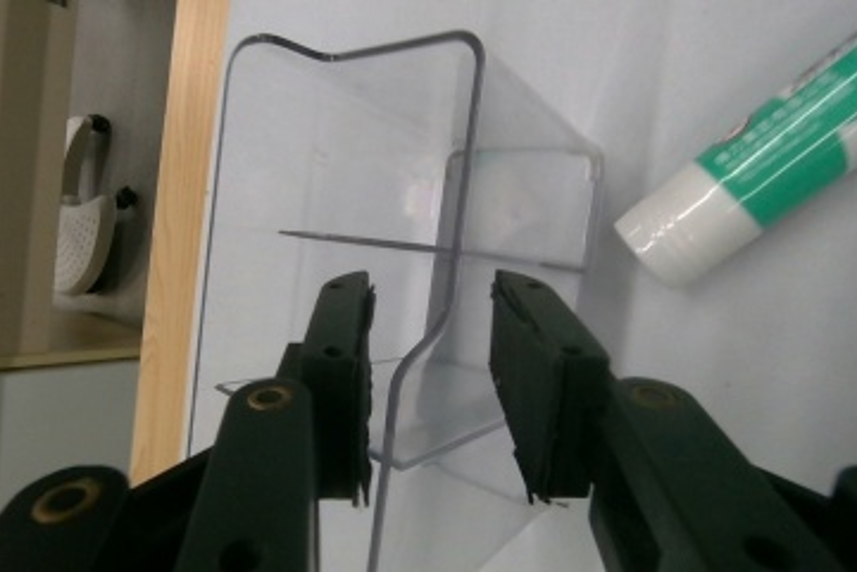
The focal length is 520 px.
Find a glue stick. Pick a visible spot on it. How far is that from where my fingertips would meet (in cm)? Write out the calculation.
Where the fingertips would meet: at (423, 320), depth ≈ 11.4 cm
Glue stick: at (808, 137), depth ≈ 11.7 cm
Ahead = object depth − fingertip depth = 11.7 − 11.4 = 0.3 cm
Right of the fingertips ≈ 8.8 cm
Down from the fingertips ≈ -4.2 cm
Total distance = √(ahead² + right² + down²) = √(0.3² + 8.8² + (-4.2)²) = 9.8 cm
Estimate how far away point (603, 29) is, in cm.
16.9
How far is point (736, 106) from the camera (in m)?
0.146
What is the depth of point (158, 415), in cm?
37.0
